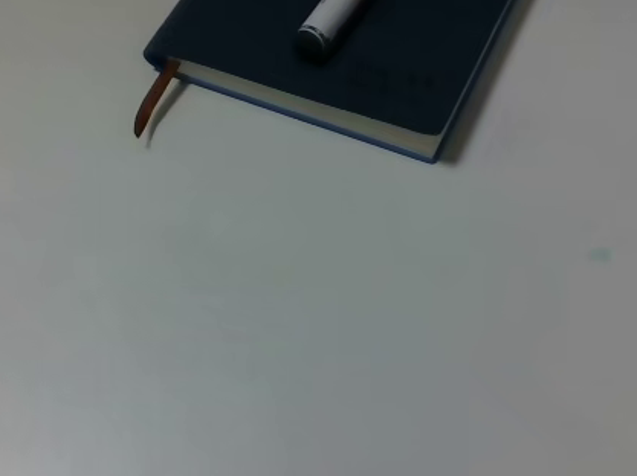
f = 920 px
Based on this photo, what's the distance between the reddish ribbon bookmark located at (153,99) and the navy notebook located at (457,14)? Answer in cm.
14.9 centimetres
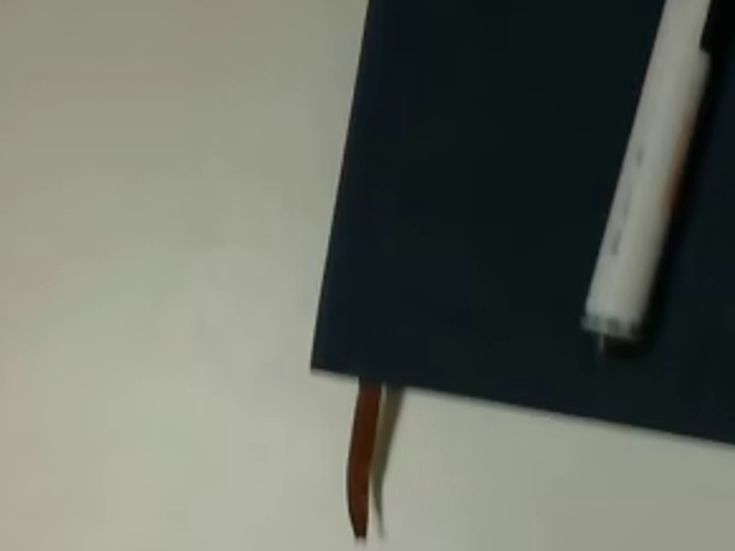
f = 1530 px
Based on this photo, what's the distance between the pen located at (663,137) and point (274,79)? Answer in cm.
11.2 centimetres
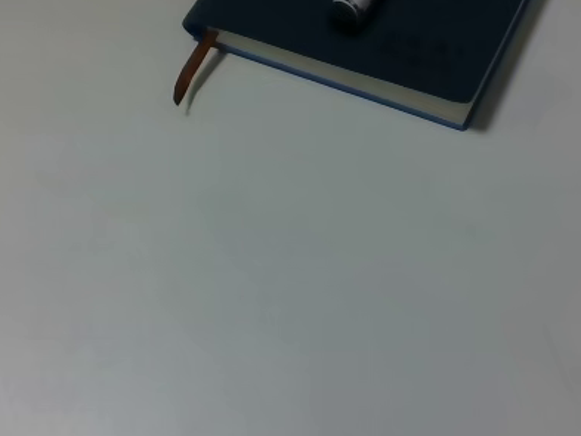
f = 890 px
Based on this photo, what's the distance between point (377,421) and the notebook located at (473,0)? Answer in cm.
21.0 centimetres
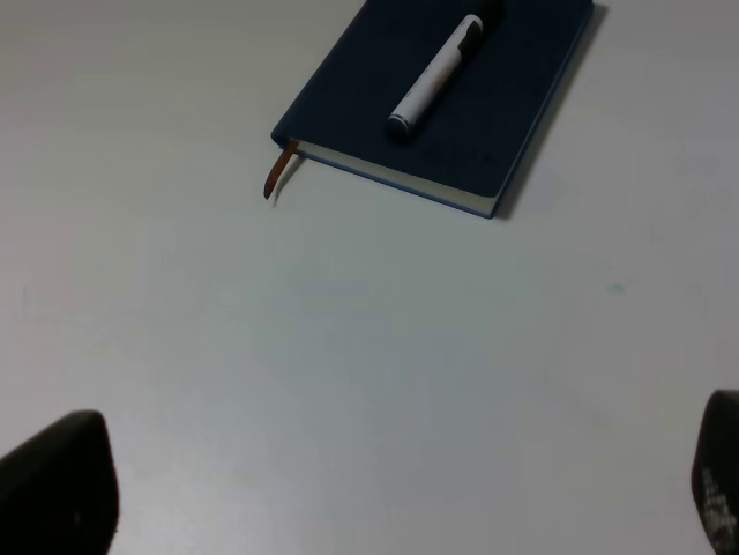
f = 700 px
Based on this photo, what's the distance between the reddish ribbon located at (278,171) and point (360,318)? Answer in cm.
11.2 centimetres
